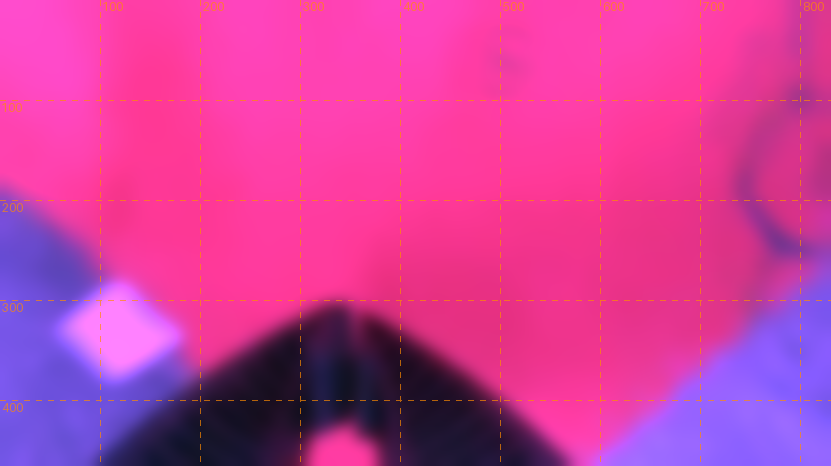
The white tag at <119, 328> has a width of 0.018 m.
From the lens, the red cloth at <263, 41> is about 0.145 m away.
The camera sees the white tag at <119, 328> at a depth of 0.165 m.
